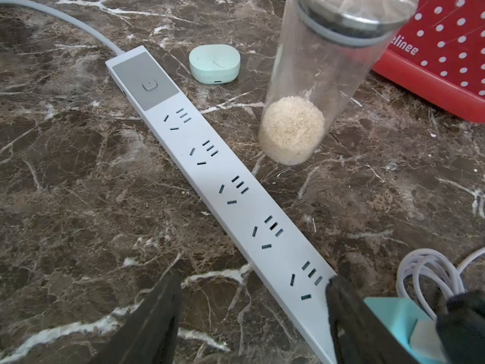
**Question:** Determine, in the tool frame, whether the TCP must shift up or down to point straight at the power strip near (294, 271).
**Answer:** down

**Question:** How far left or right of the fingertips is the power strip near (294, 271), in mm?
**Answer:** right by 32 millimeters

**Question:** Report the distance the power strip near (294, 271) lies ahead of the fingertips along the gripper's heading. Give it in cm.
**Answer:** ~5.5 centimeters

